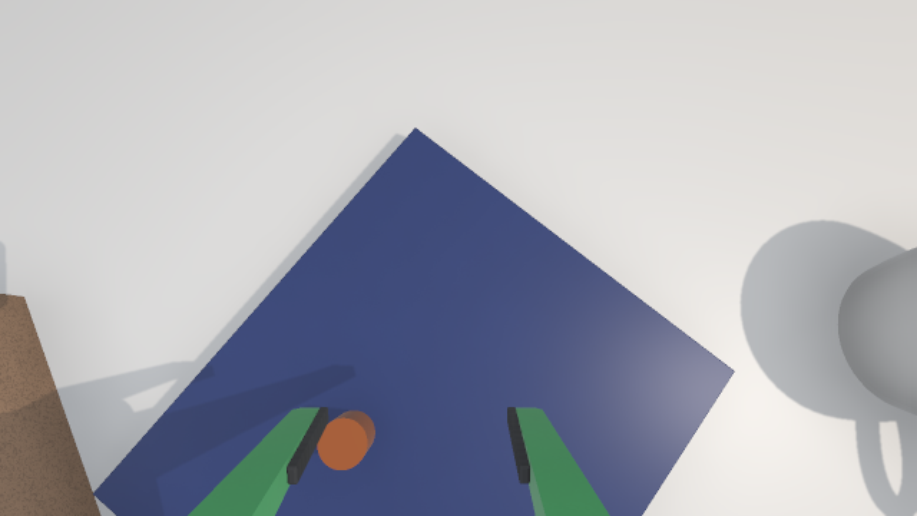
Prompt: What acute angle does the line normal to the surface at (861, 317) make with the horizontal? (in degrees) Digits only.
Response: 11

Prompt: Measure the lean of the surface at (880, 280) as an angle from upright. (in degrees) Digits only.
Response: 10

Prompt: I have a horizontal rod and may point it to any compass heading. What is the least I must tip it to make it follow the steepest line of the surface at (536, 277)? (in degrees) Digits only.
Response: 0

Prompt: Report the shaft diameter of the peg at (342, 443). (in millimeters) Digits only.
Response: 19

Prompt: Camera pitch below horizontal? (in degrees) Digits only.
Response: 79

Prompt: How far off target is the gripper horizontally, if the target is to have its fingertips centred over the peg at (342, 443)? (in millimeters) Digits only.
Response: 35

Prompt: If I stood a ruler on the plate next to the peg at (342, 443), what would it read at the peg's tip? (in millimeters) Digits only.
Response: 23

